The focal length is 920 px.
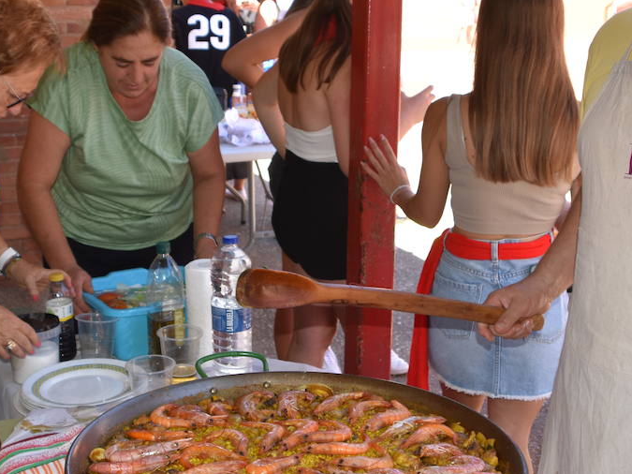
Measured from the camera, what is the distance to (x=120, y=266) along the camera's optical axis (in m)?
3.44

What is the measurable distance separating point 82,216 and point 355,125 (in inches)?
42.8

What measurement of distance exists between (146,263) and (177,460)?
1766mm

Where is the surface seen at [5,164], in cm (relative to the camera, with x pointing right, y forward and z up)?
(-224, 651, 52)

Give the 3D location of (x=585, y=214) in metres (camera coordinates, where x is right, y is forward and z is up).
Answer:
(0.61, 2.11, 0.05)

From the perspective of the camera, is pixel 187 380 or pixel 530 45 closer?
pixel 187 380

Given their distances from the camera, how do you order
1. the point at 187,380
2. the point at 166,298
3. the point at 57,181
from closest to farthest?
1. the point at 187,380
2. the point at 166,298
3. the point at 57,181

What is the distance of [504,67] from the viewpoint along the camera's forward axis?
285cm

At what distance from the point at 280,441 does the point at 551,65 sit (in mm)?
1572

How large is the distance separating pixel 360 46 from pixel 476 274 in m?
0.85

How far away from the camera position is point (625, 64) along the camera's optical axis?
2020 millimetres

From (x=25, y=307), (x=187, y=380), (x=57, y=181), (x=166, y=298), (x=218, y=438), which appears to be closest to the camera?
(x=218, y=438)

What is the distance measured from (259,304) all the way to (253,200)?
5670 mm

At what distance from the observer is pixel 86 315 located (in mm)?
2593

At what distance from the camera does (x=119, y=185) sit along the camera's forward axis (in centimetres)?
332

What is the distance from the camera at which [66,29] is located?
21.3 ft

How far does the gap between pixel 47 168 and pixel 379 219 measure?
3.94ft

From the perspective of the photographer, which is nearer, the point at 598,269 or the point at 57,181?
the point at 598,269

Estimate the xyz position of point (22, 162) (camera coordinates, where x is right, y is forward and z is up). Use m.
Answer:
(-1.07, 3.31, 0.27)

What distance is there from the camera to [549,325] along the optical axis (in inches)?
116

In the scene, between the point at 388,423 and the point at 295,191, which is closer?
the point at 388,423

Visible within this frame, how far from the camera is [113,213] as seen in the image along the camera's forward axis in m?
3.39

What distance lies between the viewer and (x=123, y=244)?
3.43 metres
